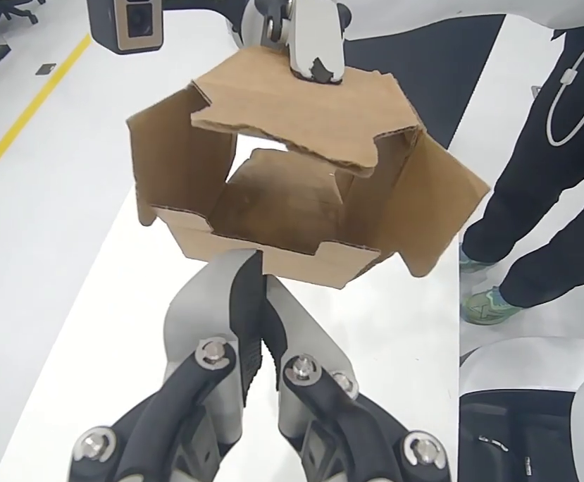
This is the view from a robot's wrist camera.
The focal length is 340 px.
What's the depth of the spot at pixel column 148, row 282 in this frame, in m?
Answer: I'd estimate 0.535 metres.
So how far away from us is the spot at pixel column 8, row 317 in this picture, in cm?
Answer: I'd estimate 120.5 centimetres.
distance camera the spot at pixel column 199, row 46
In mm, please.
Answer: The spot at pixel column 199, row 46 sits about 2144 millimetres away.
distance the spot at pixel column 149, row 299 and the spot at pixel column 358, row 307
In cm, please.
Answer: I get 32.8 centimetres.
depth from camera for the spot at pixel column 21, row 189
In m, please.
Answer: That's 1.564 metres.
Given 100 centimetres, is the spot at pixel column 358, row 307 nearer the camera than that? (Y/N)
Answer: Y.
